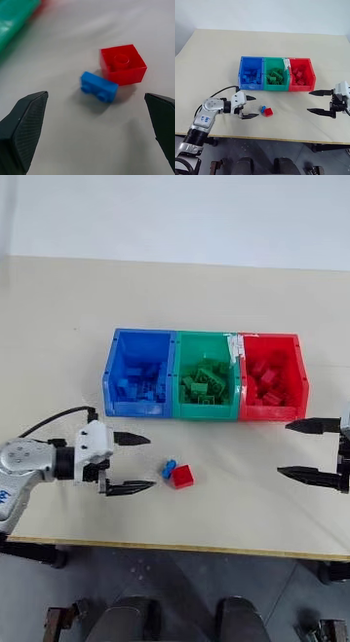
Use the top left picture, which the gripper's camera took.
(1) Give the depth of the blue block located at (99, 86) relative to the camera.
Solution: 119 millimeters
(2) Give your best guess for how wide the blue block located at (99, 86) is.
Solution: 17 millimeters
